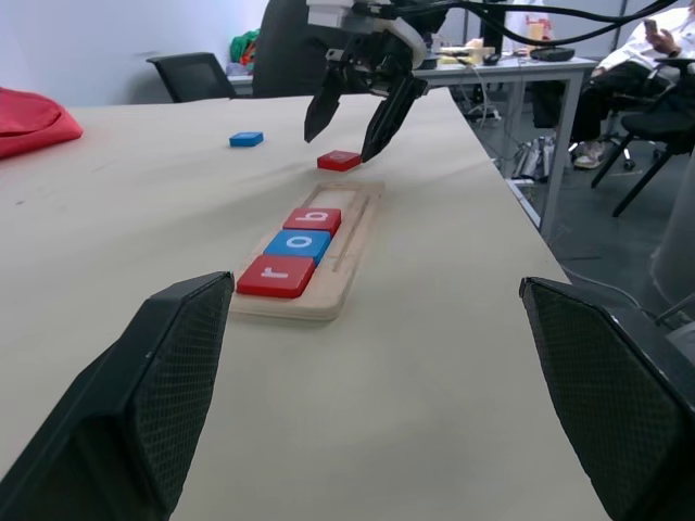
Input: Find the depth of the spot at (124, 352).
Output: around 2.5 inches
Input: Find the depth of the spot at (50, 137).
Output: around 19.9 inches
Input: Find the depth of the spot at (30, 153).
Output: around 19.3 inches
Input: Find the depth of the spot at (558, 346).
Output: around 3.3 inches
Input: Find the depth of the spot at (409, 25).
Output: around 12.7 inches
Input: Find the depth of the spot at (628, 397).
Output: around 2.5 inches
